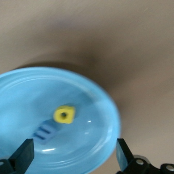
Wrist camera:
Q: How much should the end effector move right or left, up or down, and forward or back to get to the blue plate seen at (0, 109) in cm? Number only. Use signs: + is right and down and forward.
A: -9.9, -3.4, 1.9
